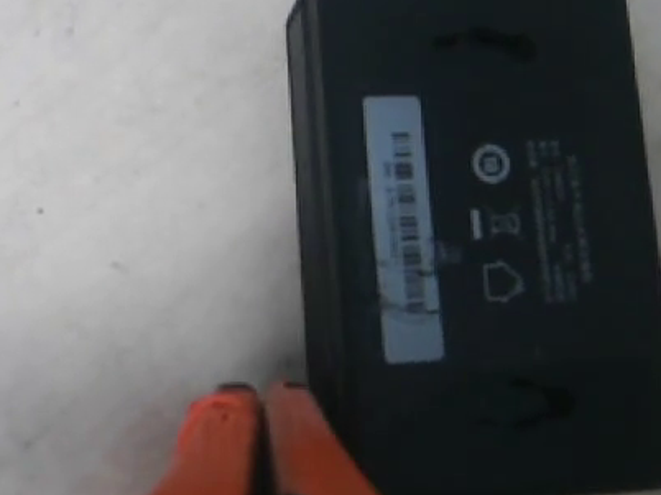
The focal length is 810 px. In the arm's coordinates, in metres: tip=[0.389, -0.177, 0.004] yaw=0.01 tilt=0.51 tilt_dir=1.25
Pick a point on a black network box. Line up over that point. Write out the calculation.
Black network box: at (489, 329)
Going straight down, the gripper lands at: (245, 427)
Gap right in the picture ≈ 0.032 m
Gap up in the picture ≈ 0.017 m
Picture right, in the arm's axes = (cos(yaw), sin(yaw)) = (cos(0.01), sin(0.01)) = (1.000, 0.010)
Picture up, in the arm's axes = (-sin(yaw), cos(yaw)) = (-0.010, 1.000)
Move = gap right · picture right + gap up · picture up = 0.032 · (1.000, 0.010) + 0.017 · (-0.010, 1.000) = (0.032, 0.017) m
Goal = tip + move = (0.389, -0.177) + (0.032, 0.017) = (0.421, -0.160) m
Length of the move = √(0.032² + 0.017²) = 0.036 m
Already lined up (within 0.02 m)? 0.036 ≥ 0.02, so no
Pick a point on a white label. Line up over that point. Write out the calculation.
White label: at (400, 204)
Going straight down, the gripper lands at: (245, 427)
Gap right in the picture ≈ 0.019 m
Gap up in the picture ≈ 0.035 m
Picture right, in the arm's axes = (cos(yaw), sin(yaw)) = (cos(0.01), sin(0.01)) = (1.000, 0.010)
Picture up, in the arm's axes = (-sin(yaw), cos(yaw)) = (-0.010, 1.000)
Move = gap right · picture right + gap up · picture up = 0.019 · (1.000, 0.010) + 0.035 · (-0.010, 1.000) = (0.019, 0.035) m
Goal = tip + move = (0.389, -0.177) + (0.019, 0.035) = (0.408, -0.142) m
Length of the move = √(0.019² + 0.035²) = 0.040 m
Already lined up (within 0.02 m)? 0.040 ≥ 0.02, so no
